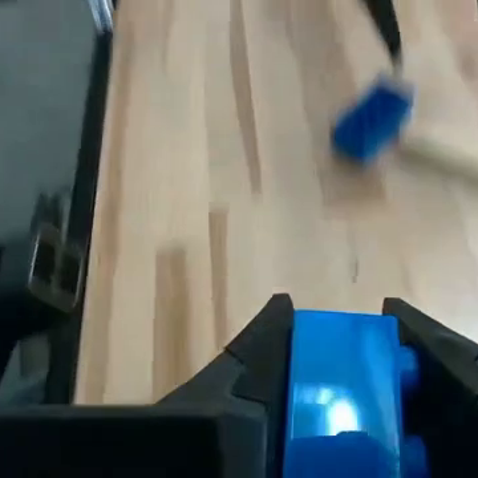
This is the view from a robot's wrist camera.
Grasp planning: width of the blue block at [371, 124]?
Maybe 3.9cm.
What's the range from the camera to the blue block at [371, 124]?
About 32.3cm.
